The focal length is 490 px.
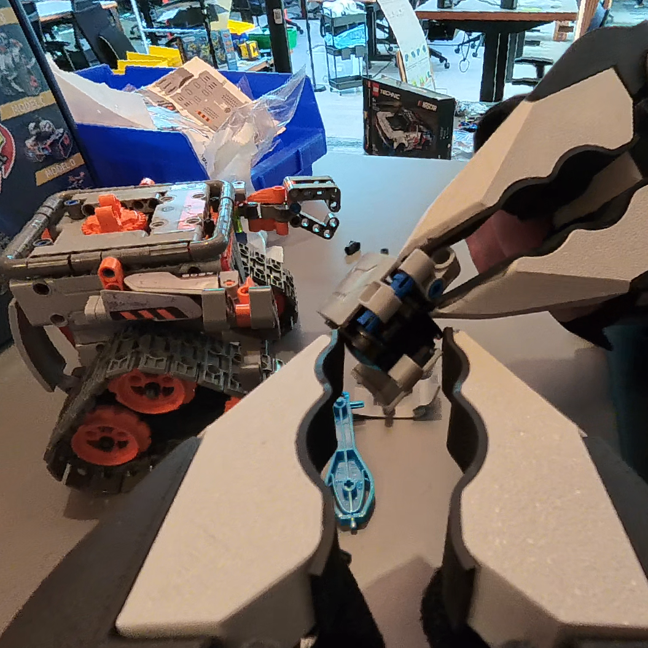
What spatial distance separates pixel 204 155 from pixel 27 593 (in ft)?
1.156

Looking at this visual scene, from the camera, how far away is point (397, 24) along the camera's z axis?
2031mm

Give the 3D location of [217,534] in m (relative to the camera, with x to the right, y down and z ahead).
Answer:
(-0.015, 0.032, 0.074)

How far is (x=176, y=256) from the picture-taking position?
0.773 ft

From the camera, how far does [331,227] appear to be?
0.333 meters

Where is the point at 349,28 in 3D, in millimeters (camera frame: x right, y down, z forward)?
(320, -2762, 5151)

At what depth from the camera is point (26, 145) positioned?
0.397 meters

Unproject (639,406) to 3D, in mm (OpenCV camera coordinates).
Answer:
(176, 46, 247)

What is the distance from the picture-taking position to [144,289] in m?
0.227

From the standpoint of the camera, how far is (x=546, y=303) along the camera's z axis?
14.0cm

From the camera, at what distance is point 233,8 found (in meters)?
4.825

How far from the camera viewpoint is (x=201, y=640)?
59mm

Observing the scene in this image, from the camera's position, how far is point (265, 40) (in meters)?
3.476
